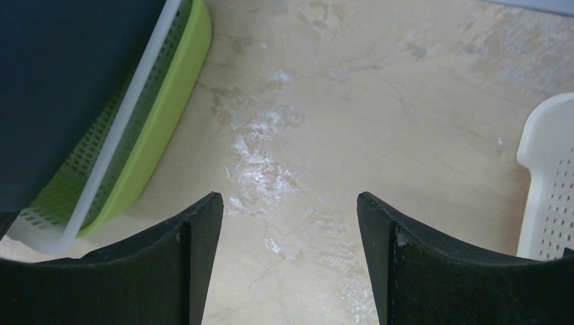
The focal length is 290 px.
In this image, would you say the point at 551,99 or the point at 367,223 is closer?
the point at 367,223

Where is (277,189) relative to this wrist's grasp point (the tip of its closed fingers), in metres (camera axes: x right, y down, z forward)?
(-0.018, 0.013, 0.217)

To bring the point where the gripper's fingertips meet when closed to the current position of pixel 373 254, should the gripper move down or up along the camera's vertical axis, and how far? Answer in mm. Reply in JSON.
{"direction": "down", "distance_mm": 21}

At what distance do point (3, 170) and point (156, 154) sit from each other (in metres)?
0.149

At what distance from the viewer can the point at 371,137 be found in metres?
0.344

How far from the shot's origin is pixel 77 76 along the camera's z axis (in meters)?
0.250

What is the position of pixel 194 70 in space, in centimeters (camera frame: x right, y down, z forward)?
(-12.2, -12.0, 36.4)

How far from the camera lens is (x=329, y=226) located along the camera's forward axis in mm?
353

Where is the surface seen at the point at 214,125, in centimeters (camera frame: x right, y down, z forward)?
(-10.2, -5.4, 38.5)

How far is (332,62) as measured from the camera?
1.165ft

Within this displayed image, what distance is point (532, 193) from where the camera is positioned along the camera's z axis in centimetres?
27.4

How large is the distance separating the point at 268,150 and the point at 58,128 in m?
0.212

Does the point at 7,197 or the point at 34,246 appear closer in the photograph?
the point at 7,197

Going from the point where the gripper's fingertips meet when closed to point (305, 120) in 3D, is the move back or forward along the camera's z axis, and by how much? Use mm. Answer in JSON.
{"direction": "forward", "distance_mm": 211}

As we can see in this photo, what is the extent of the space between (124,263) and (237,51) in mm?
362

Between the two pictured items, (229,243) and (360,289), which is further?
(229,243)

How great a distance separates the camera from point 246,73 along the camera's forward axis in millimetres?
377

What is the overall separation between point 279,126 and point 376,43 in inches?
5.98

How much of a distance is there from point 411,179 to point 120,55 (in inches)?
12.84

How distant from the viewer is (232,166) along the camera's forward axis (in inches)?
14.94

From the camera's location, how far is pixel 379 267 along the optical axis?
11.3 centimetres

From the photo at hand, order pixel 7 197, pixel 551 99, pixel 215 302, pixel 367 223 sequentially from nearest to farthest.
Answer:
pixel 367 223, pixel 7 197, pixel 551 99, pixel 215 302

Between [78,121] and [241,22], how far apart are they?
0.743 feet

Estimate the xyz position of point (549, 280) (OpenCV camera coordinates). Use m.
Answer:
(0.038, 0.017, 0.042)

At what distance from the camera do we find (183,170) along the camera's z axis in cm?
39.4

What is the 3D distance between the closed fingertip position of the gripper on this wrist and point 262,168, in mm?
224

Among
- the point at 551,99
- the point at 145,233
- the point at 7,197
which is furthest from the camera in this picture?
the point at 551,99
